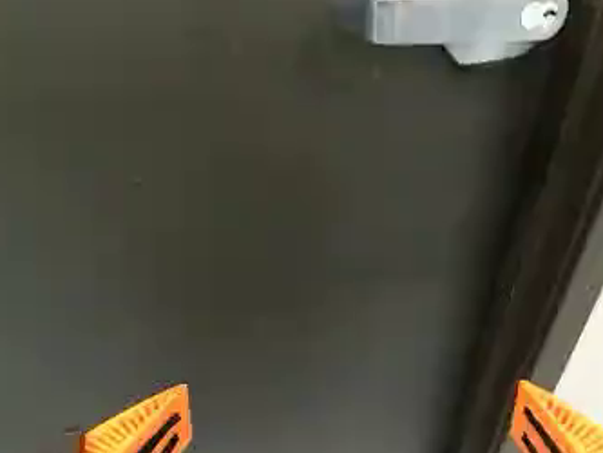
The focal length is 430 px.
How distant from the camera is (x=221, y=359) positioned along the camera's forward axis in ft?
1.415

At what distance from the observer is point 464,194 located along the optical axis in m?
0.388

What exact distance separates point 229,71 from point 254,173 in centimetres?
7.2

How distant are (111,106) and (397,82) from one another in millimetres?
203

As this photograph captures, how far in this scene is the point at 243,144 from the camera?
0.342m

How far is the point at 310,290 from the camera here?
0.409m

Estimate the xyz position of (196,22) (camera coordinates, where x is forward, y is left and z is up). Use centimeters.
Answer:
(30.4, 6.6, 12.7)

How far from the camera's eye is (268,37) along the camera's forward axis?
0.316 metres

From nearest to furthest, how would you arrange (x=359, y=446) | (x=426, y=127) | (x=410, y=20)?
1. (x=410, y=20)
2. (x=426, y=127)
3. (x=359, y=446)

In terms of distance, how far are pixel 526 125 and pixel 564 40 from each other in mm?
65

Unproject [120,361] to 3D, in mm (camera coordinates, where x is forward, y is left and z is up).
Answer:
(415, 175, -131)

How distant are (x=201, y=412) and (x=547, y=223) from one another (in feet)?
1.315

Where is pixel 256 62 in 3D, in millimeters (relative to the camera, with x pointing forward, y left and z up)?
(321, 30, 110)

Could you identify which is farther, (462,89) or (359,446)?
(359,446)

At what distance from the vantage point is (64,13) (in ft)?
0.954

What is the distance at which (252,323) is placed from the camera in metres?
0.416

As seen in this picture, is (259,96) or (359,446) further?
(359,446)

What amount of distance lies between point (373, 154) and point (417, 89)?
5.8 cm

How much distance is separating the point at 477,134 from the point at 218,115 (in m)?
0.209

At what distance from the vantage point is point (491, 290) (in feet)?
1.448

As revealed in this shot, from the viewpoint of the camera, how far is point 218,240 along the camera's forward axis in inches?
14.58

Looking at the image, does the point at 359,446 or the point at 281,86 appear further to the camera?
the point at 359,446

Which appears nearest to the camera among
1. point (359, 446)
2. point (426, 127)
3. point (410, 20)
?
point (410, 20)
